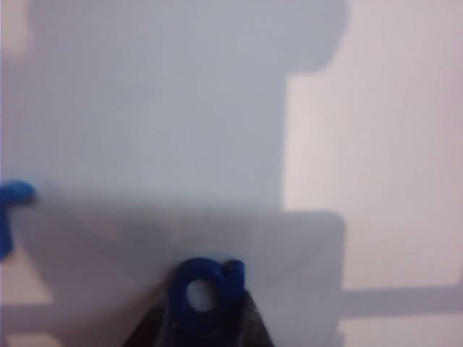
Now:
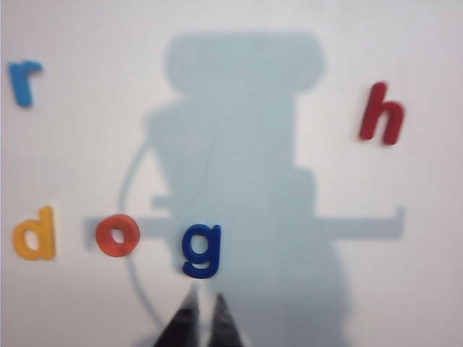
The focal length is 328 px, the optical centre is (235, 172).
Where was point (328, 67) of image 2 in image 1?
out of view
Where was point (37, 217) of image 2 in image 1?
out of view
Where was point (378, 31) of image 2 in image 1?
out of view
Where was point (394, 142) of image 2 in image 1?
out of view
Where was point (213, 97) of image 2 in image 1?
[344, 237]
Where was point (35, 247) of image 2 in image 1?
out of view
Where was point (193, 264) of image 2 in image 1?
out of view
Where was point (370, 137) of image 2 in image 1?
out of view
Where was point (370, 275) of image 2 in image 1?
out of view
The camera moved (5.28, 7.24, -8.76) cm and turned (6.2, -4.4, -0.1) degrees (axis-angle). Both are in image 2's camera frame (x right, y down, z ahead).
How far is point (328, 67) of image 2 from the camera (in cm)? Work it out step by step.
In image 1: out of view, so can't triangulate
Estimated depth: about 18.0 cm
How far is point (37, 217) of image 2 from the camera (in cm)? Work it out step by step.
In image 1: out of view, so can't triangulate
Estimated depth: about 19.4 cm
